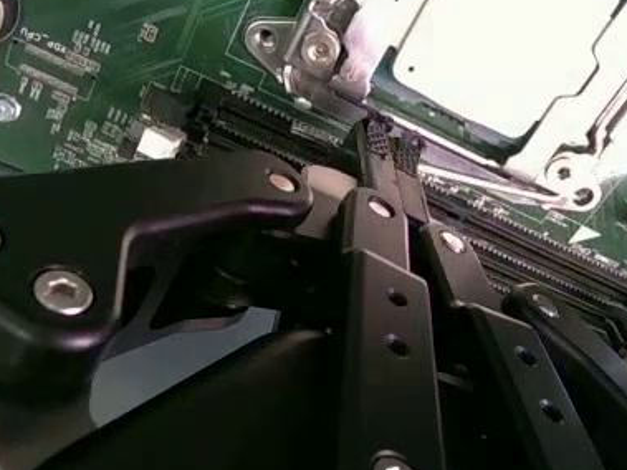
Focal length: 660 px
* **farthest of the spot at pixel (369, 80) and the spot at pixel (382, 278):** the spot at pixel (369, 80)
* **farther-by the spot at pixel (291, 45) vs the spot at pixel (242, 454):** 3.1 inches
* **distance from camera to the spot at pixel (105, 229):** 3.3 inches
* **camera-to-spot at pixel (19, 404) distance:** 2.8 inches
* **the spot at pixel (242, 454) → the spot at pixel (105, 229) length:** 1.3 inches
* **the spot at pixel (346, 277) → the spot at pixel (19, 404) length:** 1.8 inches
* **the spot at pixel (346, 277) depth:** 3.8 inches
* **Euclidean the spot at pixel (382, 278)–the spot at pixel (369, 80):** 2.9 inches
